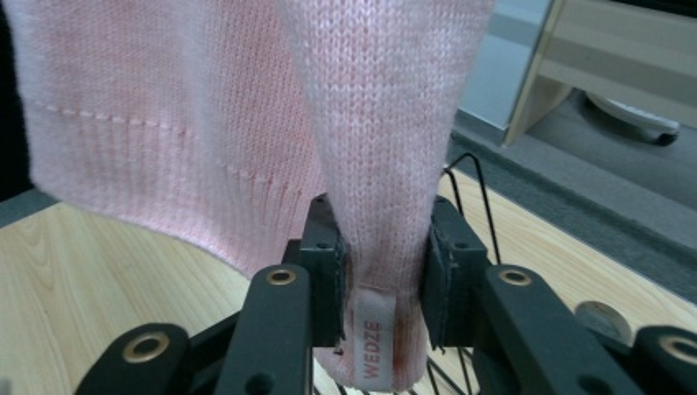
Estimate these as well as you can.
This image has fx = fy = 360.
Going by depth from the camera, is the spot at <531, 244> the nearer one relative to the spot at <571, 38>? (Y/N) Y
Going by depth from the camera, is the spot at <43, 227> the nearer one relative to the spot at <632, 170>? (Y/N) Y
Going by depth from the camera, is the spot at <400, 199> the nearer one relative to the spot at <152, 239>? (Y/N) Y
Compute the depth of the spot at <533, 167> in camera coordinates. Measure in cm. Approximately 138.0 centimeters.
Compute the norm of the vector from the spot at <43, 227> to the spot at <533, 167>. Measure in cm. Just about 145.3 centimeters.
